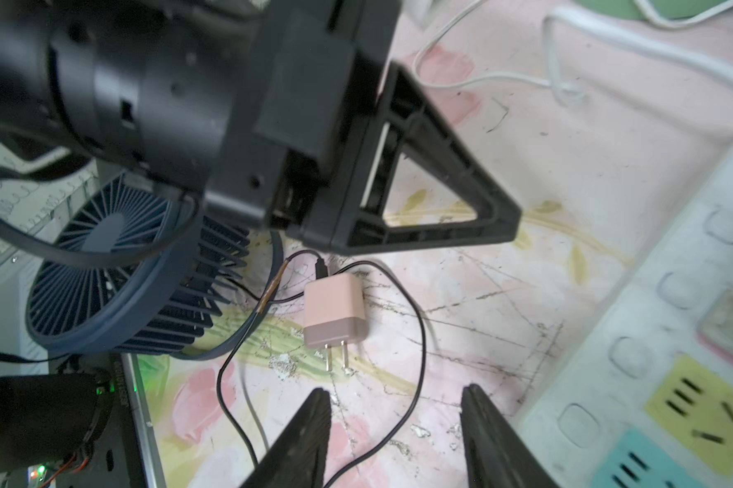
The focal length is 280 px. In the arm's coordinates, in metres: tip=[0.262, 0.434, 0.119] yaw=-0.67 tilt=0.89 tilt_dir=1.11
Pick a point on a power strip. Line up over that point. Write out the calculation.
Power strip: pixel (662, 382)
Going straight down, the gripper lands at: (433, 387)
Gap right in the picture ≈ 0.119 m
Gap up in the picture ≈ 0.005 m
Picture right, in the arm's axes = (cos(yaw), sin(yaw)) = (cos(-0.67), sin(-0.67)) = (0.784, -0.621)
Picture up, in the arm's axes = (-sin(yaw), cos(yaw)) = (0.621, 0.784)
Move = gap right × picture right + gap up × picture up = 0.119 × (0.784, -0.621) + 0.005 × (0.621, 0.784) = (0.096, -0.070) m
Target = tip + move = (0.262, 0.434) + (0.096, -0.070) = (0.358, 0.364) m
Distance to move = √(0.096² + (-0.070)²) = 0.119 m
Already lined up (within 0.02 m)? 0.119 ≥ 0.02, so no
